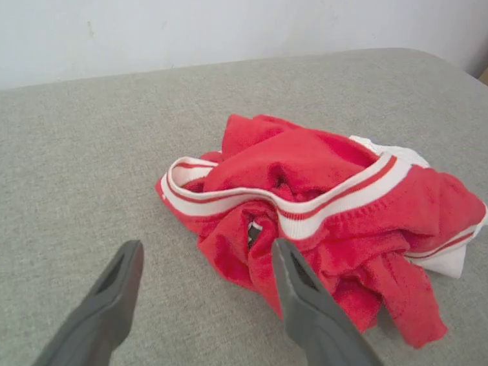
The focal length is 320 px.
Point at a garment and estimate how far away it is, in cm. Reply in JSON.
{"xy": [375, 215], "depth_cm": 15.9}
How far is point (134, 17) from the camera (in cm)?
44.1
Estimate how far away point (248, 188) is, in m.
0.161
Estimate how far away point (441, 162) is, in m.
0.313
